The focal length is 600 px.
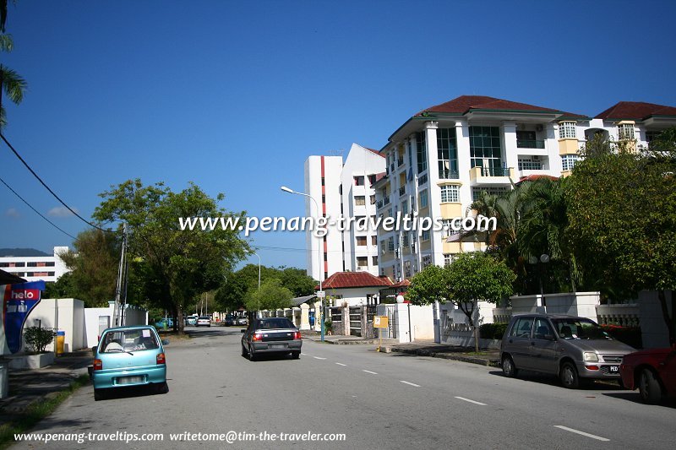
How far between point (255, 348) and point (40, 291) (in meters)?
8.51

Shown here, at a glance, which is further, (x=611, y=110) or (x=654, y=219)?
(x=611, y=110)

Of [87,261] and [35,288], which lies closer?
[35,288]

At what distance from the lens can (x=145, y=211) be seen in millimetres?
45719

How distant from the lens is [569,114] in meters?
54.4

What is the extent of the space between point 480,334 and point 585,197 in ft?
36.2

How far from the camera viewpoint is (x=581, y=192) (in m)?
16.0

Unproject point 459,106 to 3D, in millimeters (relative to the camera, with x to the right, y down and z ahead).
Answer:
(10917, -10650, 54375)

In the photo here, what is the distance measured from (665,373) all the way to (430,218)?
4025 centimetres

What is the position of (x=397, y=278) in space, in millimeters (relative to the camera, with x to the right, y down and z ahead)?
(5921, 5291, 60031)

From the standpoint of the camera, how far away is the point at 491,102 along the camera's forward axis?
53.6 meters

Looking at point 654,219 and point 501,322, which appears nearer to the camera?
point 654,219

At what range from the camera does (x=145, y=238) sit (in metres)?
45.3

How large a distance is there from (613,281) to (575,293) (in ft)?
10.8

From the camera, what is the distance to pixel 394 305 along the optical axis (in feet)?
114

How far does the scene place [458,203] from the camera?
165 ft

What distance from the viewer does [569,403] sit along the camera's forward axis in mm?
11633

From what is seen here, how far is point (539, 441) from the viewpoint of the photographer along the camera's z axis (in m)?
8.17

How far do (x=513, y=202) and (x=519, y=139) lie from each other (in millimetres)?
29394

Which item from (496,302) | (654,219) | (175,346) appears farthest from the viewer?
(175,346)

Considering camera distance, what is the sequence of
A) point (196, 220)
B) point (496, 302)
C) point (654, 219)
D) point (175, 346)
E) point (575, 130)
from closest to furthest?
point (654, 219) < point (496, 302) < point (175, 346) < point (196, 220) < point (575, 130)

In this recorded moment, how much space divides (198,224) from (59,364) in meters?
22.1

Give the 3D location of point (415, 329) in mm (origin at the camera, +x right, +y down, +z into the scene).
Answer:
(4364, 5915, 34094)
